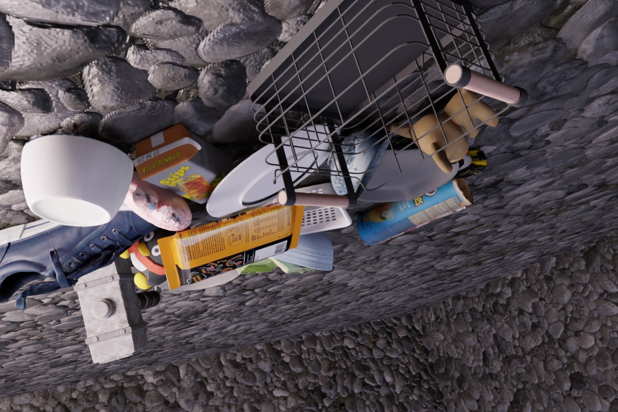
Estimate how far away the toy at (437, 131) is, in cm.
70.0
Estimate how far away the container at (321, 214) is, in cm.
86.3
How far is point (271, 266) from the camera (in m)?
1.079
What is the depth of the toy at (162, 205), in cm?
65.8
